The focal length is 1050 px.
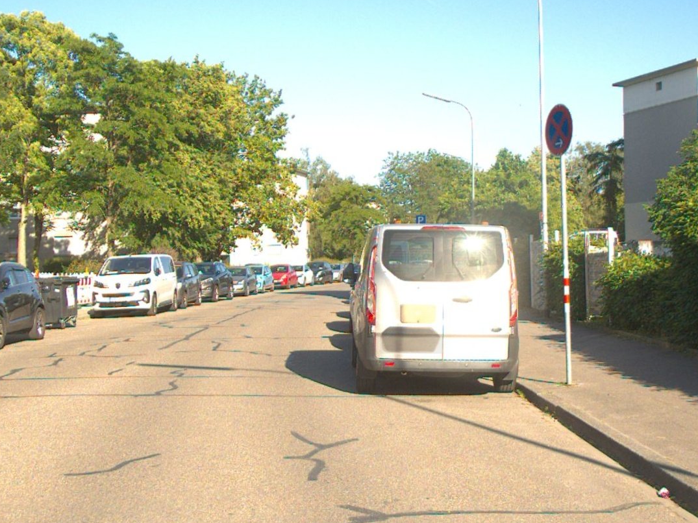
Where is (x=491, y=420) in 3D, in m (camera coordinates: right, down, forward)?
(1.41, 1.50, 10.37)

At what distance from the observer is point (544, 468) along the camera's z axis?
8021 mm

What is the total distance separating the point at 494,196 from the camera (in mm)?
50434

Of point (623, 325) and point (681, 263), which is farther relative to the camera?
point (623, 325)

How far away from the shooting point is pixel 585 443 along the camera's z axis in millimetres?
9090

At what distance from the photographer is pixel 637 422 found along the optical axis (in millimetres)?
9598

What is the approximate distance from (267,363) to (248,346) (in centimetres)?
335

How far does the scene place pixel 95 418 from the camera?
411 inches

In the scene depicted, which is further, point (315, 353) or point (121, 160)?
point (121, 160)

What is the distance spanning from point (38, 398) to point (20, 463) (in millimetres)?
4292

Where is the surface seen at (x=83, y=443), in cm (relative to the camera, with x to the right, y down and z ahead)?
(-228, 149, 899)

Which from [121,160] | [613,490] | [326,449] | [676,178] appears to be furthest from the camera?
[676,178]

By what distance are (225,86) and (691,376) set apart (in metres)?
64.4

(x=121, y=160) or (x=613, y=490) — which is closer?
(x=613, y=490)

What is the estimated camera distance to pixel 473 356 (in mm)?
12081

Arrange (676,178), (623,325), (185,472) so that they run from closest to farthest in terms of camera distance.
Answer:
(185,472)
(623,325)
(676,178)

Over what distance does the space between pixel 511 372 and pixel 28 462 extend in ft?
20.9

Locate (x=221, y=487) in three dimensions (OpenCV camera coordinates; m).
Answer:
(-0.89, 1.50, 7.27)

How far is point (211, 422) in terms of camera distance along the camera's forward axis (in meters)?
10.1

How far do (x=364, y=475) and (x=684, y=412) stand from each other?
3.73 metres

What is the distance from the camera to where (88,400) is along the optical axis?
39.0ft

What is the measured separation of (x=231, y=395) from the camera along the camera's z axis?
478 inches

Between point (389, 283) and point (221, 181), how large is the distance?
66.1 meters
